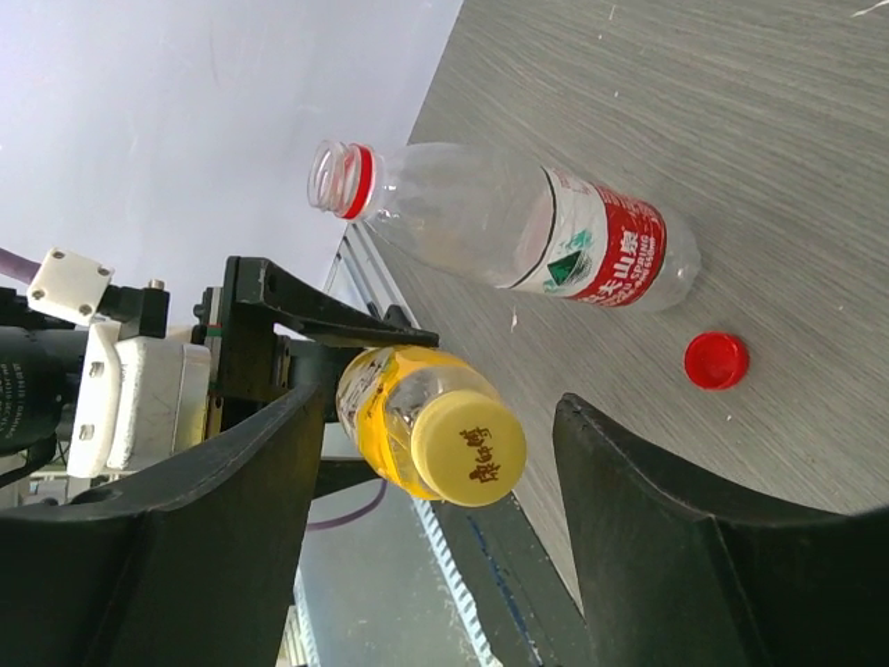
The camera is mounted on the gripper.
- To grasp the yellow cap at (467, 441), what opening width is needed, in cm?
- 3.4 centimeters
- Order the red label and the yellow cap at (467, 441) by distance to the camera: which is closest?
- The yellow cap
- Depth of the red cap at (717, 360) from the viewer, in cm?
- 29.9 centimeters
